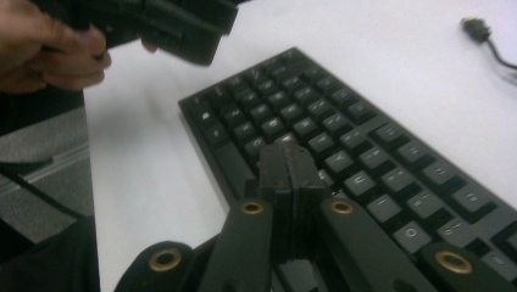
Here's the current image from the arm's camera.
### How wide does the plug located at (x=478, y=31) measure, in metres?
Roughly 0.017 m.

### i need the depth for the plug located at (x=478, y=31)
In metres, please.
Roughly 0.254 m.

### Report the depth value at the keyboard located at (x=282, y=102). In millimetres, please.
Roughly 210 mm.

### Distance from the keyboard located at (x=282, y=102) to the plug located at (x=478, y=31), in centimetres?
Roughly 21.2 cm.

